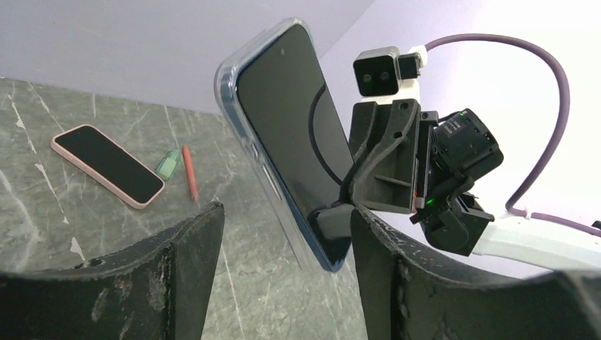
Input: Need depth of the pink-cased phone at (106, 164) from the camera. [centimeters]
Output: 44.3 centimeters.
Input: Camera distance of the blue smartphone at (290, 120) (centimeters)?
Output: 15.6 centimeters.
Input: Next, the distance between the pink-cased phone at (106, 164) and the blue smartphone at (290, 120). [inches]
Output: 15.7 inches.
